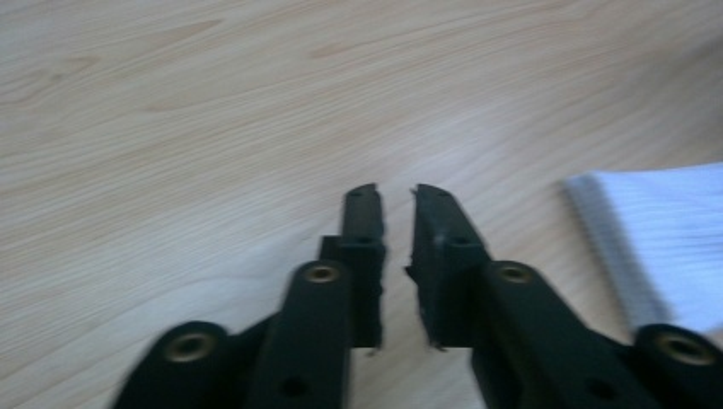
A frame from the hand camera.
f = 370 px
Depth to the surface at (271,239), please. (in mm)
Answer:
158 mm
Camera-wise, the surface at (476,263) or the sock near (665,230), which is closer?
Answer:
the surface at (476,263)
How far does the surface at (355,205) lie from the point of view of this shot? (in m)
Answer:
0.098 m
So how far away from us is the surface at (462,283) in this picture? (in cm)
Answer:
8.0 cm
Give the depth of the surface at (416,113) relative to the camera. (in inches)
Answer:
7.5 in
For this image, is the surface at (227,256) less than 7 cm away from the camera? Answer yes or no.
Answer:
no
